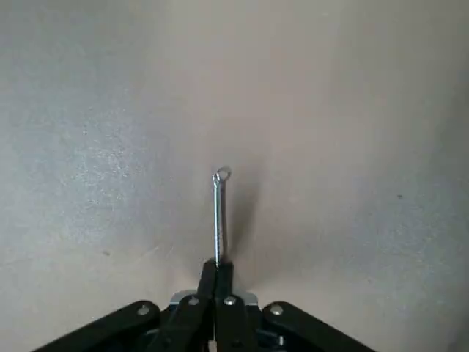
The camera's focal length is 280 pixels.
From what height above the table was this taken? Approximately 138 mm.
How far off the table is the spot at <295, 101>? Approximately 0 mm.
